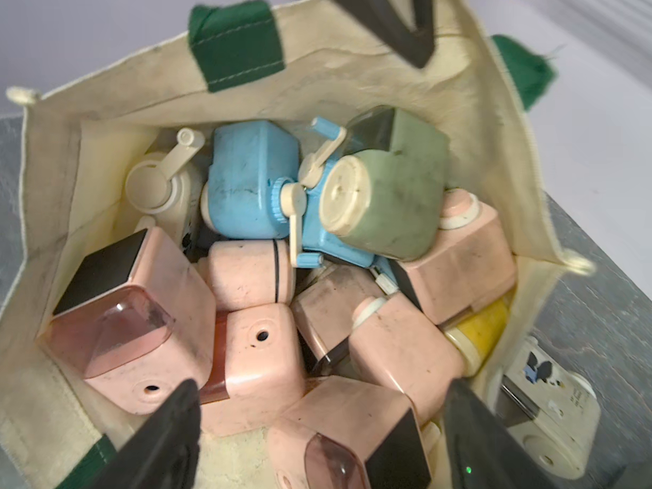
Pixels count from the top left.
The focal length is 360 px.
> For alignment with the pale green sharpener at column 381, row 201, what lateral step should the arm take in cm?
3.9cm right
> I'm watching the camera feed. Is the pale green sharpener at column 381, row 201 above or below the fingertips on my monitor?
above
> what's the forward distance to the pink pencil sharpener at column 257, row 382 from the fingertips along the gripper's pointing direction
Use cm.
about 9.1cm
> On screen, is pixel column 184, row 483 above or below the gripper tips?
below
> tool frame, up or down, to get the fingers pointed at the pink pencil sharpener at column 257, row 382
down
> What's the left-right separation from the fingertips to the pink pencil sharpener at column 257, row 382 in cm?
3.9cm left
